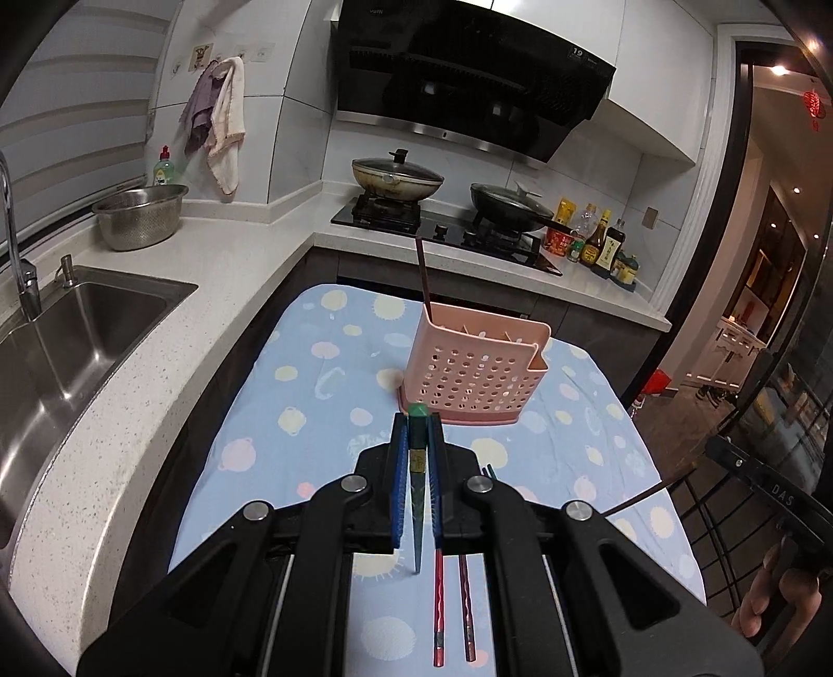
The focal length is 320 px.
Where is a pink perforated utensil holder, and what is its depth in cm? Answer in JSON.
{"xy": [475, 365], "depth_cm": 37.5}
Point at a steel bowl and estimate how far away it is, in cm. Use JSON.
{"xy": [151, 224], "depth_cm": 49.5}
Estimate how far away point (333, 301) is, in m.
0.601
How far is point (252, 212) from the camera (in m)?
0.727
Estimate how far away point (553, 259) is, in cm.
115.5
